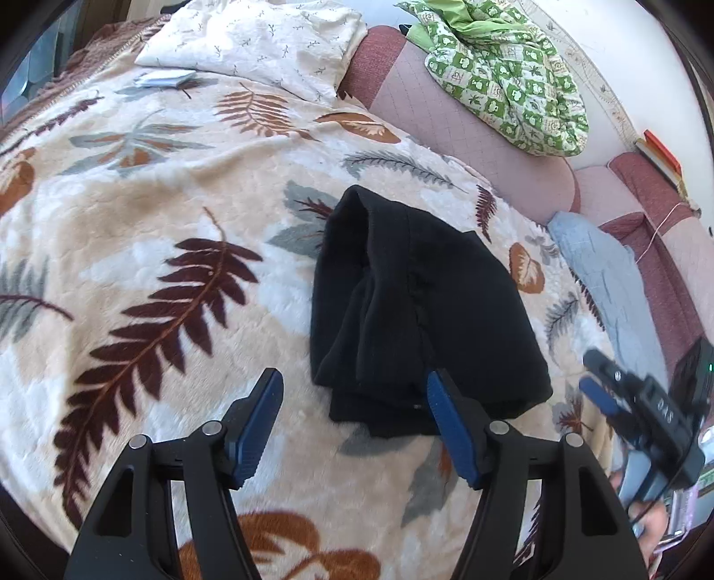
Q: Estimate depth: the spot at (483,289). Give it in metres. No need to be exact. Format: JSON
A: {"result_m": 0.20}
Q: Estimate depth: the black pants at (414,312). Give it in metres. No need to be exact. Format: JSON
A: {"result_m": 0.16}
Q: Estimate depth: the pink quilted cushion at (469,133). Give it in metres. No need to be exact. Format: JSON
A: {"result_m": 0.48}
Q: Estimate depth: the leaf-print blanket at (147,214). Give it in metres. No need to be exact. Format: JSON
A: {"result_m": 0.14}
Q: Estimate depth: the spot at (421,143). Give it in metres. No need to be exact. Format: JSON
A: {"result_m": 0.49}
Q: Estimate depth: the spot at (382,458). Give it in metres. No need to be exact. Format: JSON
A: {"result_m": 0.15}
